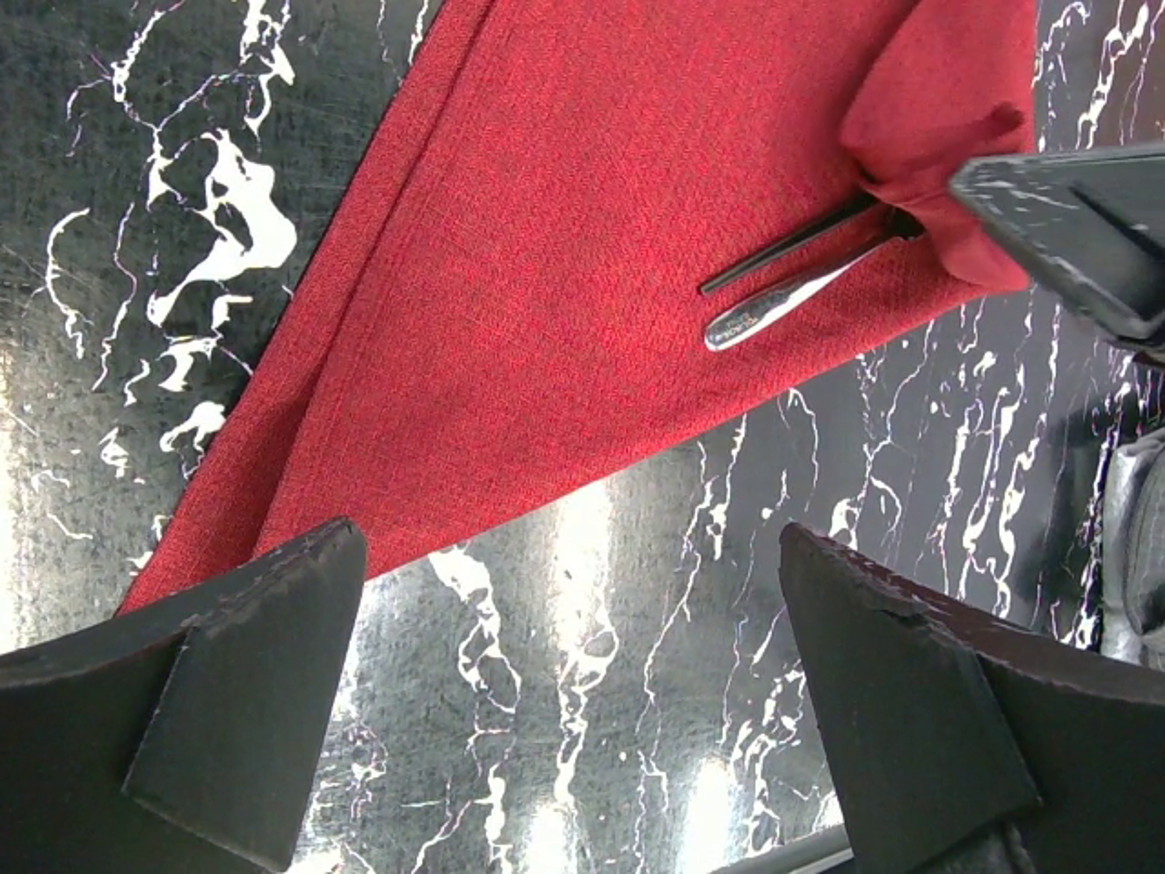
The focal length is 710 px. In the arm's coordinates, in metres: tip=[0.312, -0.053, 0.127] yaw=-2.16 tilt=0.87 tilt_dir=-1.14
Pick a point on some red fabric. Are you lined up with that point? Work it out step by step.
Red fabric: at (486, 345)
Where the gripper would land if lowered straight down: (412, 456)
Offset right in the image ~ 0.029 m
Offset up in the image ~ 0.037 m
Image right, in the arm's axes = (cos(yaw), sin(yaw)) = (cos(-2.16), sin(-2.16)) = (-0.556, -0.831)
Image up, in the arm's axes = (-sin(yaw), cos(yaw)) = (0.831, -0.556)
Move = offset right * image right + offset up * image up = 0.029 * (-0.556, -0.831) + 0.037 * (0.831, -0.556) = (0.015, -0.045) m
New position = tip + move = (0.312, -0.053) + (0.015, -0.045) = (0.327, -0.098) m
Length of the move = sqrt(0.015**2 + (-0.045)**2) = 0.047 m
Lined up (within 0.02 m)? 0.047 >= 0.02, so no
